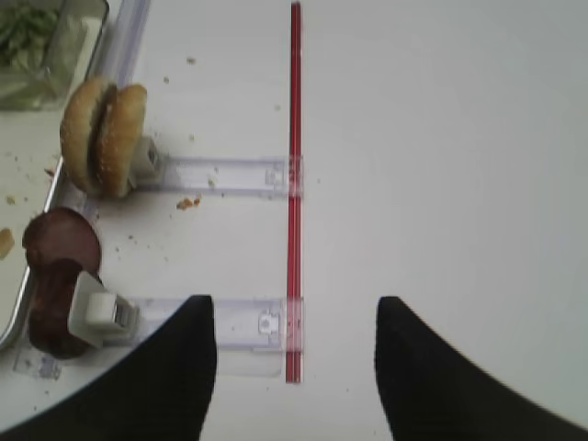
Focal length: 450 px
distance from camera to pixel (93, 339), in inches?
It's about 11.3 inches away.

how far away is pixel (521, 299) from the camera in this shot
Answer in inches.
Looks like 13.3 inches.

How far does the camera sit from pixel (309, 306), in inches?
Maybe 13.0 inches.

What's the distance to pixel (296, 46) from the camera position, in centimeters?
The depth is 46.0 centimeters.

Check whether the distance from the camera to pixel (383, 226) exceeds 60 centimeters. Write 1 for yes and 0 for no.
0

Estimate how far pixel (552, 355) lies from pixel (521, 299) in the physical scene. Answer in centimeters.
4.2 centimeters or so.

